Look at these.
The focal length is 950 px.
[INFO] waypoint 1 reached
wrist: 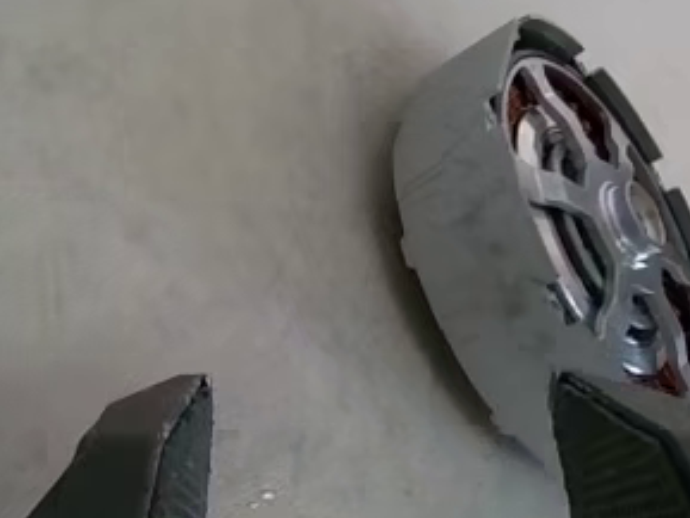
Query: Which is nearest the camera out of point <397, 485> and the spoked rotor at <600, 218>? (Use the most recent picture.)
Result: That would be point <397, 485>.
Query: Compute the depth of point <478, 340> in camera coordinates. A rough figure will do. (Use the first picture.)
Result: Roughly 159 millimetres from the viewpoint.
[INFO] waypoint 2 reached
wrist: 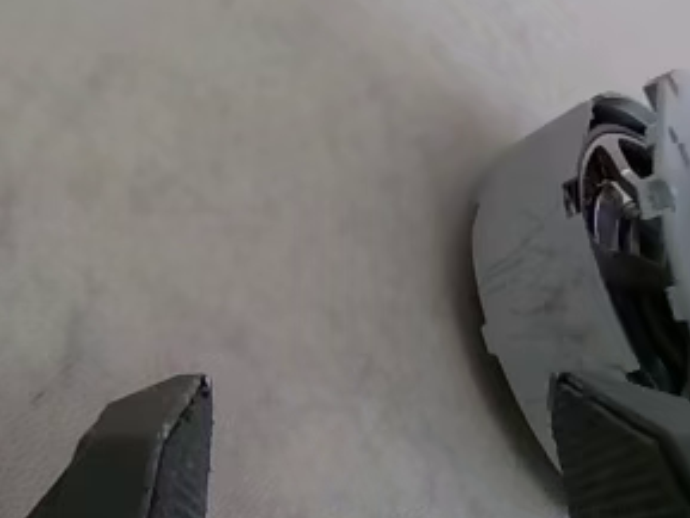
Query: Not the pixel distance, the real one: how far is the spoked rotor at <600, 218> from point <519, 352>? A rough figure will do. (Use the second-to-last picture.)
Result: ~37 millimetres
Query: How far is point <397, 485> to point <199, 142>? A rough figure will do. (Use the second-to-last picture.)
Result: 61 millimetres or so.
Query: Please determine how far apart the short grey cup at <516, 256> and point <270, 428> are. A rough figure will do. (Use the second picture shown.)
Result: Looks like 61 millimetres.
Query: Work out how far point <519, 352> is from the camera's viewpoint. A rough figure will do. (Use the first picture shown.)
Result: It's roughly 156 millimetres from the lens.
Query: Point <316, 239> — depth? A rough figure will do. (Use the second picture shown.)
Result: It's about 152 millimetres away.
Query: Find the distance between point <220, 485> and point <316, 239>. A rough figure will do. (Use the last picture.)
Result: My estimate is 49 millimetres.
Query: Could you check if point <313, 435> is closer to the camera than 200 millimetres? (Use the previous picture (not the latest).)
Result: Yes.
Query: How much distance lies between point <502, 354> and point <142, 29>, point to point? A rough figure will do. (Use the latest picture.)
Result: Roughly 81 millimetres in a straight line.
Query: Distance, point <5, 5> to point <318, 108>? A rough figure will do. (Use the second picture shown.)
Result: About 60 millimetres apart.
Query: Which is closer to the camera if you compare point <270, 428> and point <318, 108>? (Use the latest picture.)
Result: Closer: point <270, 428>
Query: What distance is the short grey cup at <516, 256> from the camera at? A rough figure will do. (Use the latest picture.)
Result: I'd estimate 167 millimetres.
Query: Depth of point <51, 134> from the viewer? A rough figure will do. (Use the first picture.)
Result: About 120 millimetres from the camera.
